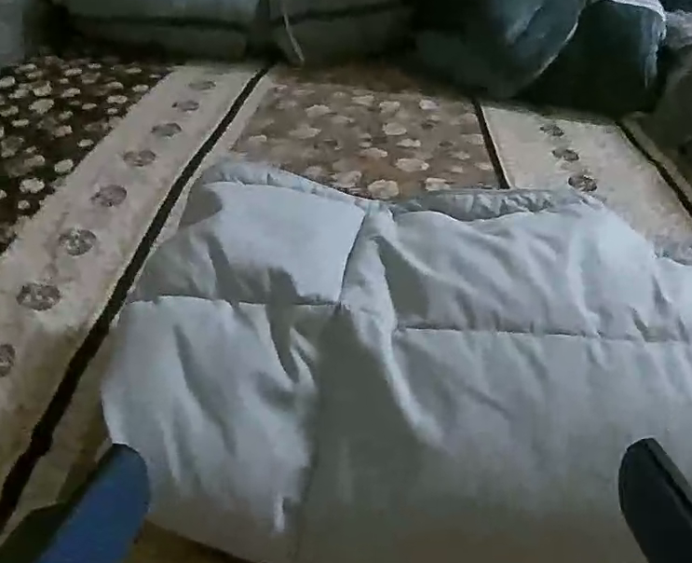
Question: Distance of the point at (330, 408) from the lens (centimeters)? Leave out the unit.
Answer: 28.5

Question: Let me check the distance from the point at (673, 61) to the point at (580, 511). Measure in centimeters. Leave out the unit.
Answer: 110.3

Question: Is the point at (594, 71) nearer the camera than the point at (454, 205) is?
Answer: No

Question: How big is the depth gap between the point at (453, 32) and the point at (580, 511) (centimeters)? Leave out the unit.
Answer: 78.2

